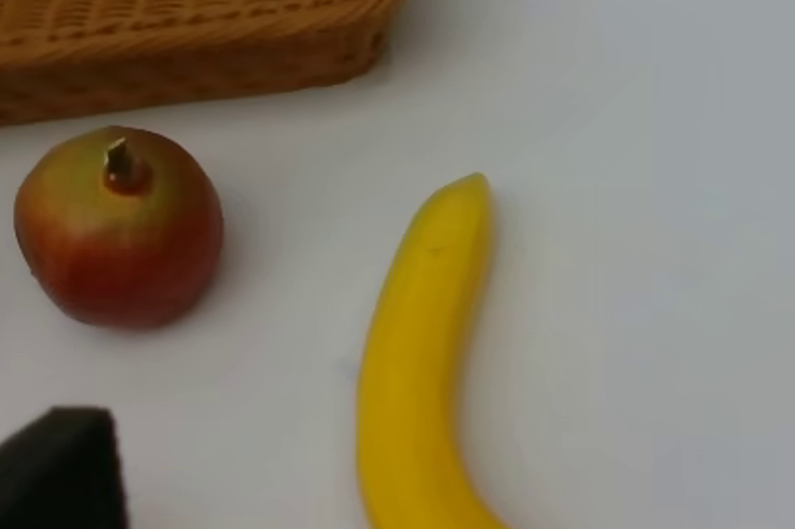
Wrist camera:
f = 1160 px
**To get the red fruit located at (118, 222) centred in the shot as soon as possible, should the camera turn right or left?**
left

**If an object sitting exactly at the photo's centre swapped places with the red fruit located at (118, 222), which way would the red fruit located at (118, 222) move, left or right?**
right

